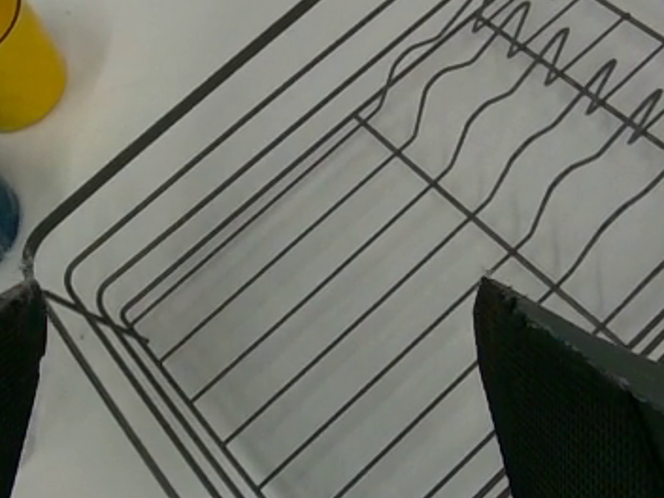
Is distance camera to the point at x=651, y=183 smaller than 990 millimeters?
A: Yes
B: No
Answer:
A
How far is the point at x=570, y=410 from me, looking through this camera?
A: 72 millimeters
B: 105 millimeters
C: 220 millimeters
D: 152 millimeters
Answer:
B
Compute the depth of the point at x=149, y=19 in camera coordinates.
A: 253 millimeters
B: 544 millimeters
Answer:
B
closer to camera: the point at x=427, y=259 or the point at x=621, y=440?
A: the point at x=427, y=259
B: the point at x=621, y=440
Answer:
B
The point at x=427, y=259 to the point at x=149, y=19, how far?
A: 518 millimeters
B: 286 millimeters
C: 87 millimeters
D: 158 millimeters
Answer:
B
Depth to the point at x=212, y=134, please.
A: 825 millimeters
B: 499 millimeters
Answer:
B
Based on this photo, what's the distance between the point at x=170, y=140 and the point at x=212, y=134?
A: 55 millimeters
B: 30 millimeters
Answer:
B
